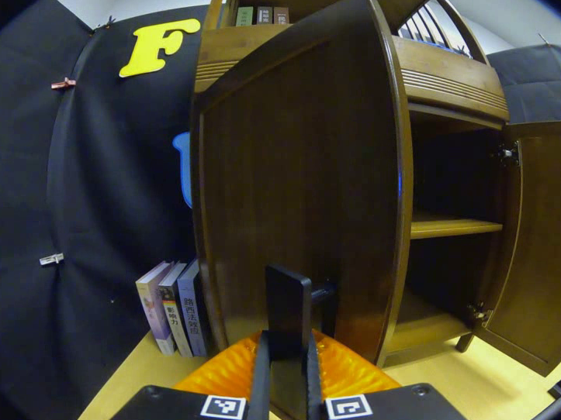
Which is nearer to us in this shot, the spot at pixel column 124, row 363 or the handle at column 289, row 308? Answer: The handle at column 289, row 308
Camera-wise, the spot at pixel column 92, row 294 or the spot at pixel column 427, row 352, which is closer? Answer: The spot at pixel column 427, row 352
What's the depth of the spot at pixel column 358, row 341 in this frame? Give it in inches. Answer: 5.3 inches
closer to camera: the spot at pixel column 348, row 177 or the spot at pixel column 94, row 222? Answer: The spot at pixel column 348, row 177
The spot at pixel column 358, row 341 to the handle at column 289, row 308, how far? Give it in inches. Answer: 2.9 inches
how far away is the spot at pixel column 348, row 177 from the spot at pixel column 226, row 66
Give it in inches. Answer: 11.8 inches
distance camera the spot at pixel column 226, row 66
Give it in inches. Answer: 12.0 inches
